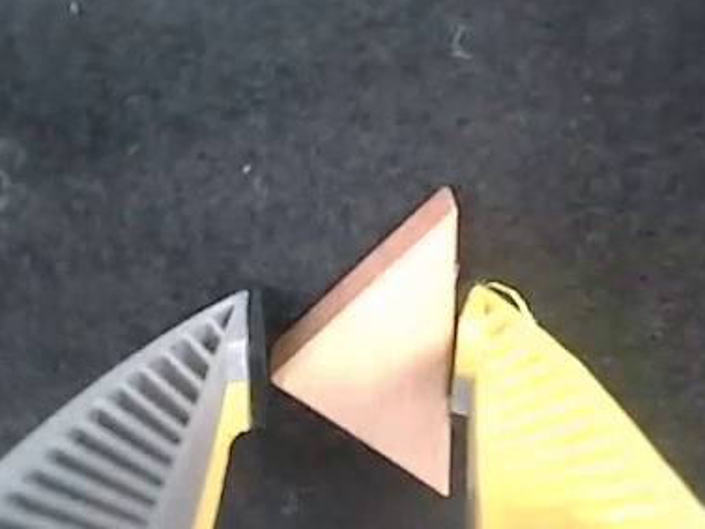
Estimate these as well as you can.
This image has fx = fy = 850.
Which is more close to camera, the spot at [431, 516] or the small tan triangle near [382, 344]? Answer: small tan triangle near [382, 344]
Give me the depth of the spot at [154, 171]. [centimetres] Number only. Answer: 10.5
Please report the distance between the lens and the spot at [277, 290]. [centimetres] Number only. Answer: 11.6
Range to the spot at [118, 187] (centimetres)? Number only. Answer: 10.6
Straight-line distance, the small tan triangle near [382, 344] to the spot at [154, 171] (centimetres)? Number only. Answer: 3.8
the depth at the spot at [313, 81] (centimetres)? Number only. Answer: 10.0
